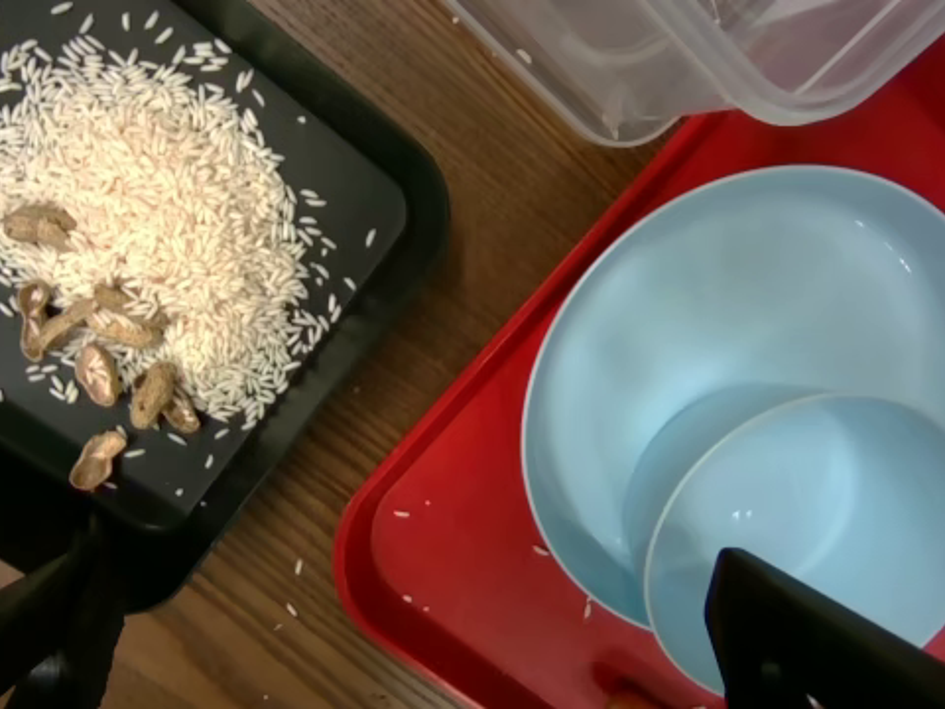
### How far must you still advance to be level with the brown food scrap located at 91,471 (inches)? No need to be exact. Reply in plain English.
Projected onto the approach axis, the distance from the fingertips to the brown food scrap located at 91,471 comes to 5 inches.

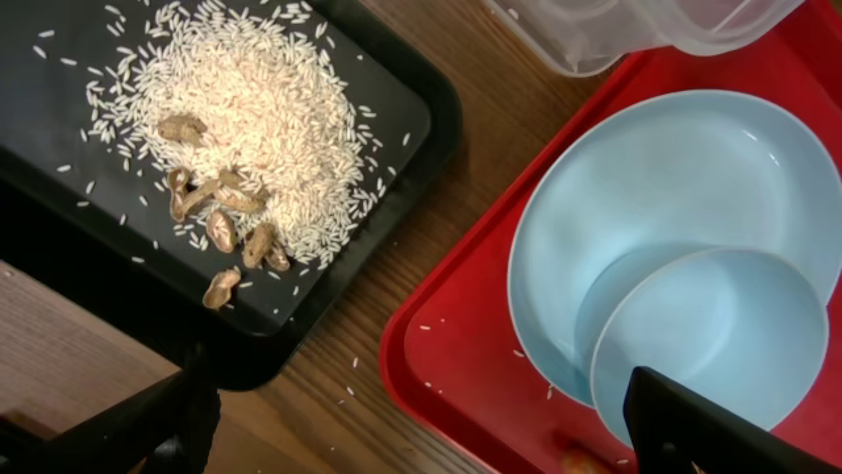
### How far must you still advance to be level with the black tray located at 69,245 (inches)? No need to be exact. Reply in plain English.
Projected onto the approach axis, the distance from the fingertips to the black tray comes to 5 inches.

